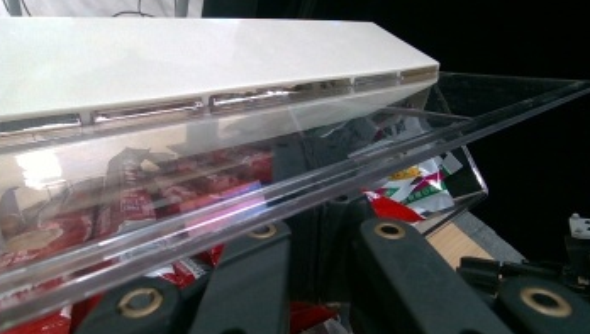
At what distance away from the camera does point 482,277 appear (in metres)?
0.402

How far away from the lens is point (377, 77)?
220 mm

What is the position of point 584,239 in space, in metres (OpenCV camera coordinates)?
(0.272, 0.069, 0.354)

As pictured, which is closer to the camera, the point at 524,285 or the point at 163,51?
the point at 524,285

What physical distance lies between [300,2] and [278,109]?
1581mm

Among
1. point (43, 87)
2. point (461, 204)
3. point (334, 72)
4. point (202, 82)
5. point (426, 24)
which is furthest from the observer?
point (426, 24)

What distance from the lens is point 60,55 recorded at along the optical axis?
0.131m

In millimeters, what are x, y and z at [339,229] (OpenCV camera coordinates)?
(11, 15, 87)

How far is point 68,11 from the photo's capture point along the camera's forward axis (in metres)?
1.973

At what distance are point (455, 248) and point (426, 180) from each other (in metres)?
0.332

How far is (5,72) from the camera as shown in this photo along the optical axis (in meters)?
0.116

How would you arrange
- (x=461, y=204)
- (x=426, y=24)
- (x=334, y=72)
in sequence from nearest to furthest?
(x=334, y=72) < (x=461, y=204) < (x=426, y=24)

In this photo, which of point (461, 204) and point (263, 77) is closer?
point (263, 77)

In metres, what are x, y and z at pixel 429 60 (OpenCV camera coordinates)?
(0.091, -0.072, 0.255)

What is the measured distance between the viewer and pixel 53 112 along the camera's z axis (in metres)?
0.111

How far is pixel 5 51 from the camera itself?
123 mm

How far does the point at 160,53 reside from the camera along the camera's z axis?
0.153 meters

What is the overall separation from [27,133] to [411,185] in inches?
7.42

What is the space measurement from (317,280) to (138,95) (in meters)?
0.090

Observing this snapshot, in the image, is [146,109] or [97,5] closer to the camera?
[146,109]

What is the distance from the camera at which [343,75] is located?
198 millimetres

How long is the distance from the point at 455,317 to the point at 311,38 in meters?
0.193

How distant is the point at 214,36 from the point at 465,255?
1.527ft
